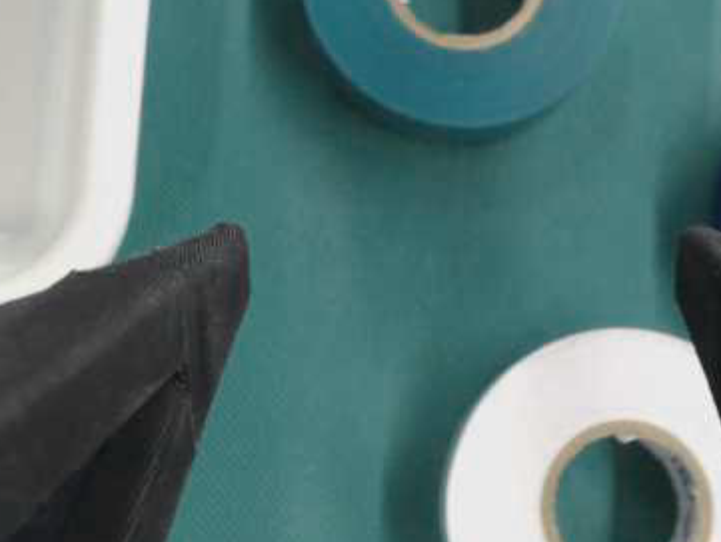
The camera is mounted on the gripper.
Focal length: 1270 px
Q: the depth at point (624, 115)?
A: 11.6 inches
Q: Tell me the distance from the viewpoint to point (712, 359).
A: 6.2 inches
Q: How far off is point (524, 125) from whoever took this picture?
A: 11.2 inches
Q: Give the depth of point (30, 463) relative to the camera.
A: 4.1 inches
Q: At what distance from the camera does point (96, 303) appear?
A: 5.0 inches
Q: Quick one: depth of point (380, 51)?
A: 10.9 inches
